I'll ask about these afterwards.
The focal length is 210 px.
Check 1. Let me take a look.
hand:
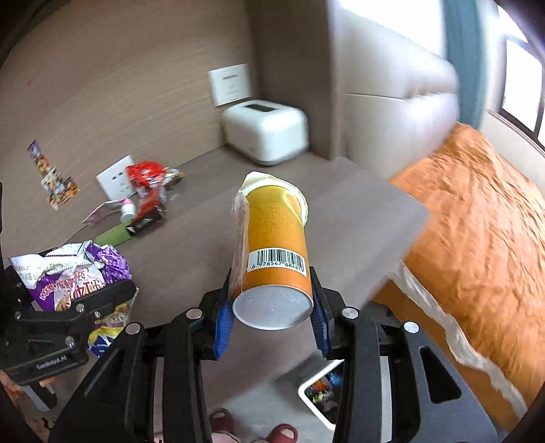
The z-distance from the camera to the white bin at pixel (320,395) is 61.6 cm.
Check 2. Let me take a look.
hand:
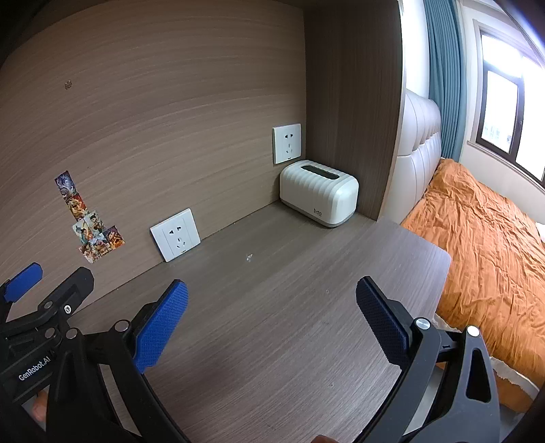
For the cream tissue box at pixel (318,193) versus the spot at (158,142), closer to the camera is the spot at (158,142).
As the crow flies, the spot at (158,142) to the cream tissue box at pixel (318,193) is 31.0 cm.
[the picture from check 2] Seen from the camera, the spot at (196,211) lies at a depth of 38.4 cm.
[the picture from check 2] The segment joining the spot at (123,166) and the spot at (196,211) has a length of 16.9 cm.
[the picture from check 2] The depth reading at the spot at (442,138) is 144.3 cm.
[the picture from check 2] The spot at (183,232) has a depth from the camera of 37.2 cm.
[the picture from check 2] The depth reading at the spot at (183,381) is 20.0 cm.
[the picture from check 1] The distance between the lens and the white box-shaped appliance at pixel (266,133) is 32.7 cm.
